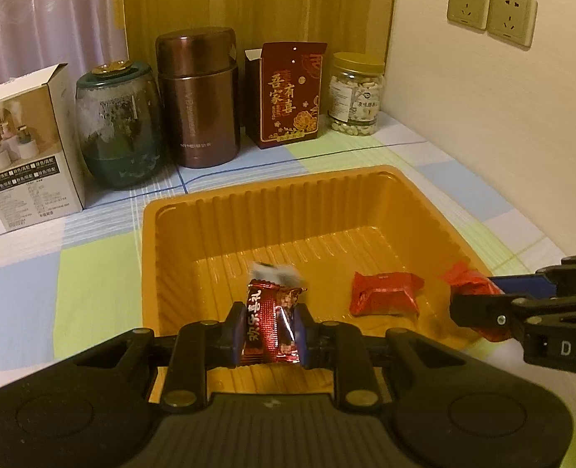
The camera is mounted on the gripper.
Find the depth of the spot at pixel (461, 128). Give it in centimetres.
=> 48.1 centimetres
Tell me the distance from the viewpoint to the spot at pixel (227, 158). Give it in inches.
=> 17.5 inches
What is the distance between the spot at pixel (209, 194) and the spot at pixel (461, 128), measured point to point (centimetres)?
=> 46.5 centimetres
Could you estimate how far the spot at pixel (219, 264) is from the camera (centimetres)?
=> 30.6 centimetres
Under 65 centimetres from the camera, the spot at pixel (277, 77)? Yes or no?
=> Yes
